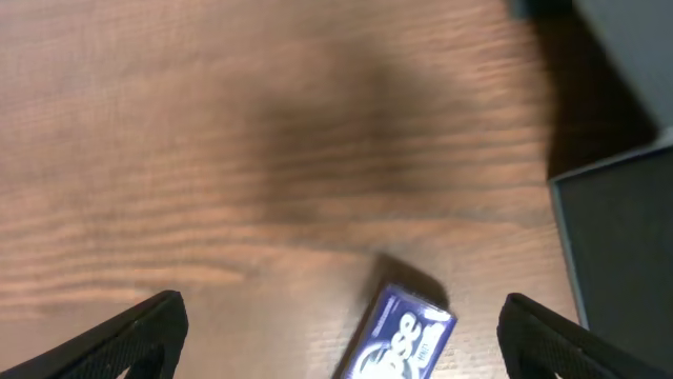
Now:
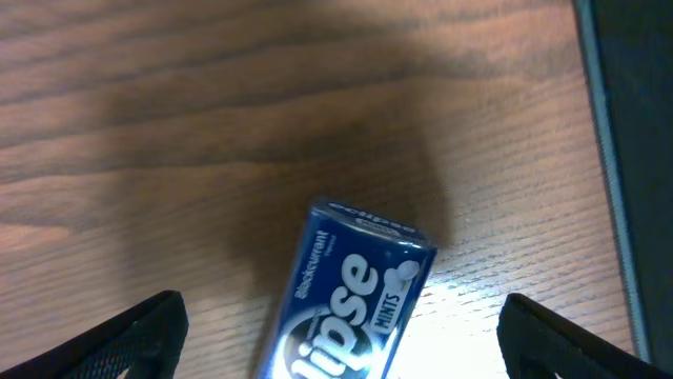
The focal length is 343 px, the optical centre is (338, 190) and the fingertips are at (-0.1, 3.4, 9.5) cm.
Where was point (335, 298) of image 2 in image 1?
[394, 339]
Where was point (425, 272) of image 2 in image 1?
[449, 332]
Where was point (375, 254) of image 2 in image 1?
[420, 316]
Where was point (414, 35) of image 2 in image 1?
[451, 195]
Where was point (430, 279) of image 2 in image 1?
[452, 336]
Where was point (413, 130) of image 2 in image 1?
[449, 247]
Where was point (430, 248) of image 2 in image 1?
[453, 318]
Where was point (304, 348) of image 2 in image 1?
[372, 367]
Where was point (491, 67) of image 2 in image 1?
[498, 217]
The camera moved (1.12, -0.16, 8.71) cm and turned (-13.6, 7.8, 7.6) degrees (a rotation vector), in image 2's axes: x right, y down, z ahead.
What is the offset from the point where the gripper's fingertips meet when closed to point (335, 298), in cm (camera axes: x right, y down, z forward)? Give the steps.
Same point in image 1: (394, 339)
Lens distortion: small
Corrected for the turn = (394, 339) rotated by (13.6, -7.8, -7.6) degrees = (357, 244)
Disparity in y = 244 − 298 = -54 px
Pixels from centre = 244 − 190 = 54 px
Depth = (focal length × move down − pixels from centre × move ahead) / disparity = (343 × (-0.16) − 54 × 8.71) / (-54) = (-54.88 − 470.34) / (-54) = -525.22 / (-54) = 9.7 cm
Right of the camera = (x − centre x) × depth / focal length = (335 − 338) × 9.7 / 343 = -0.1 cm
Down from the camera = (y − centre y) × depth / focal length = (298 − 190) × 9.7 / 343 = 3.1 cm
Offset = (right, down, depth) − fingertips = (-0.1, 3.1, 9.7) − (-0.1, 3.4, 9.5) = (0.0, -0.3, 0.2) cm
Is that point where the fingertips would close? yes
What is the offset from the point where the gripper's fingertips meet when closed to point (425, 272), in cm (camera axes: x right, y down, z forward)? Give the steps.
Same point in image 1: (449, 332)
Lens distortion: small
Corrected for the turn = (449, 332) rotated by (13.6, -7.8, -7.6) degrees = (405, 229)
Disparity in y = 229 − 272 = -43 px
Pixels from centre = 229 − 190 = 39 px
Depth = (focal length × move down − pixels from centre × move ahead) / disparity = (343 × (-0.16) − 39 × 8.71) / (-43) = (-54.88 − 339.69) / (-43) = -394.57 / (-43) = 9.2 cm
Right of the camera = (x − centre x) × depth / focal length = (425 − 338) × 9.2 / 343 = 2.3 cm
Down from the camera = (y − centre y) × depth / focal length = (272 − 190) × 9.2 / 343 = 2.2 cm
Offset = (right, down, depth) − fingertips = (2.3, 2.2, 9.2) − (-0.1, 3.4, 9.5) = (2.4, -1.2, -0.3) cm
Is that point where the fingertips would close? maybe
